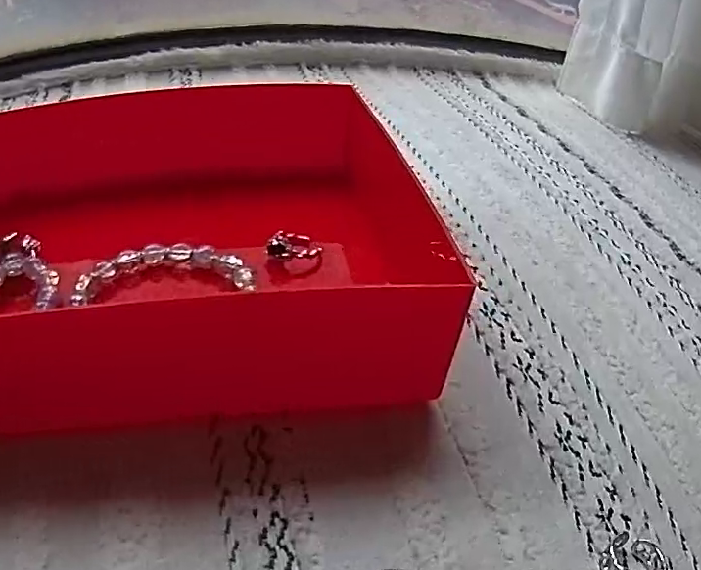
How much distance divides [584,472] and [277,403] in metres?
0.106

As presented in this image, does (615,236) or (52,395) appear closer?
(52,395)

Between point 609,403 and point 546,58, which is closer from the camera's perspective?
point 609,403

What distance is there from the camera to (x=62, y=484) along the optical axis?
16.0 centimetres

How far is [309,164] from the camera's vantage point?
12.53 inches

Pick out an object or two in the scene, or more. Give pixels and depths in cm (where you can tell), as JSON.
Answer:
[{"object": "beaded bracelet", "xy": [165, 258]}, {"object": "red tray", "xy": [146, 369], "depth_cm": 16.2}, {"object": "small ring", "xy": [295, 247]}]

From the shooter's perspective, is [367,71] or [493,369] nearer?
[493,369]

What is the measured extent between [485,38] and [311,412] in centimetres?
51.3

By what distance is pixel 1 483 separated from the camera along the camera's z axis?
0.157 m

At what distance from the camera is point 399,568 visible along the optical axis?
0.497 ft

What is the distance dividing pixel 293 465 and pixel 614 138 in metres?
0.429

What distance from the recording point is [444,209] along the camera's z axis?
320 millimetres

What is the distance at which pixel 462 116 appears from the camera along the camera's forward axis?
448 mm

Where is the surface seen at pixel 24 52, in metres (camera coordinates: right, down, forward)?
(-0.281, -0.229, 0.464)

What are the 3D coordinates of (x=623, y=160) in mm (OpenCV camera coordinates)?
(211, -107, 433)

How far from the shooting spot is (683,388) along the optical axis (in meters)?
0.229

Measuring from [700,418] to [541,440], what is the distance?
0.269ft

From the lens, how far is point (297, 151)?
1.031 ft
